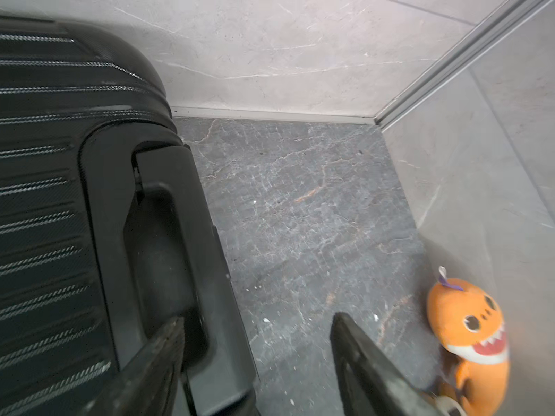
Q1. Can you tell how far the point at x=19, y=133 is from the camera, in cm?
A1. 12.6cm

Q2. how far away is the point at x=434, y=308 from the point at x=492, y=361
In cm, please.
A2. 10.5cm

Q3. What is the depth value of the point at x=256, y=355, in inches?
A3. 13.2in

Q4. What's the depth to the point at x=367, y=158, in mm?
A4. 562mm

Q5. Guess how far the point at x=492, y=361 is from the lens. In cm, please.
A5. 41.5cm

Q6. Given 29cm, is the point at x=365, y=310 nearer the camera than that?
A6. nope

